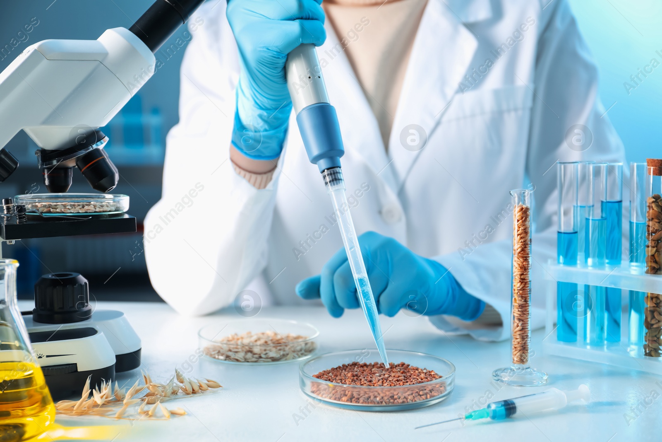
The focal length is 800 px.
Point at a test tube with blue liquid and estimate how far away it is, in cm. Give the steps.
Location: (637, 252)
Edges: (635, 351), (638, 163)
Apparent size = √((638 - 635)² + (351 - 163)²) = 188 px
True size ≈ 13.7 cm
Depth = focal length × true size / apparent size = 800 × 13.7 / 188 = 58.3 cm
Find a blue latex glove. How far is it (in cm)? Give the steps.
Location: (391, 282)
Edges: (301, 281), (484, 303)
Apparent size = √((484 - 301)² + (303 - 281)²) = 184 px
True size ≈ 15.3 cm
Depth = focal length × true size / apparent size = 800 × 15.3 / 184 = 66.5 cm
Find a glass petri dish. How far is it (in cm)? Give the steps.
Location: (377, 393)
Edges: (299, 381), (454, 382)
Apparent size = √((454 - 299)² + (382 - 381)²) = 155 px
True size ≈ 10.0 cm
Depth = focal length × true size / apparent size = 800 × 10.0 / 155 = 51.6 cm
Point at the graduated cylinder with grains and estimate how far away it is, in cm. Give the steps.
Location: (521, 298)
Edges: (519, 385), (522, 189)
Apparent size = √((522 - 519)² + (385 - 189)²) = 196 px
True size ≈ 14.0 cm
Depth = focal length × true size / apparent size = 800 × 14.0 / 196 = 57.1 cm
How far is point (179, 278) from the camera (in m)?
0.799
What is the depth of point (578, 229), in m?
0.609
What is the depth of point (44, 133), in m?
0.500
